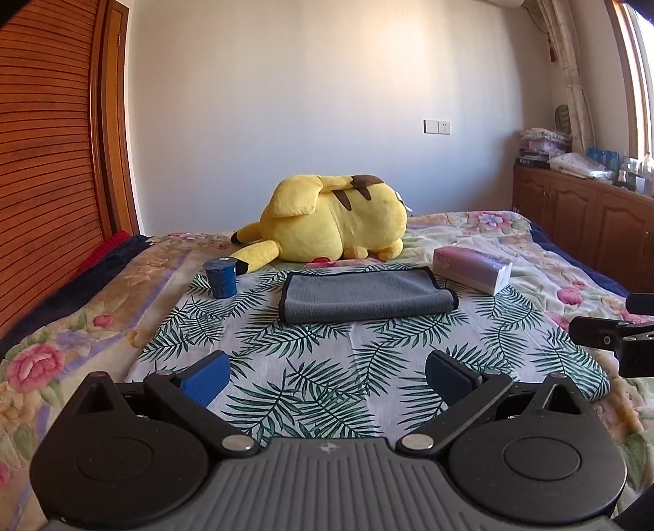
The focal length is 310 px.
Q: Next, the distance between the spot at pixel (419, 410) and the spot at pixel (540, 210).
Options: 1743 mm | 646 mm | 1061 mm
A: 1743 mm
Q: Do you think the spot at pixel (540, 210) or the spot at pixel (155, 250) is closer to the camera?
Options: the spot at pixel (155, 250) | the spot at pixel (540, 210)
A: the spot at pixel (155, 250)
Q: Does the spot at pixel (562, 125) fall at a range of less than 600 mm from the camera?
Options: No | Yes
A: No
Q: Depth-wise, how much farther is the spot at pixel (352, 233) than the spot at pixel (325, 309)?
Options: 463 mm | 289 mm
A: 289 mm
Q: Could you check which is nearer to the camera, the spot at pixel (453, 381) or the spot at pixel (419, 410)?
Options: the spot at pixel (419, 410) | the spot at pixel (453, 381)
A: the spot at pixel (453, 381)
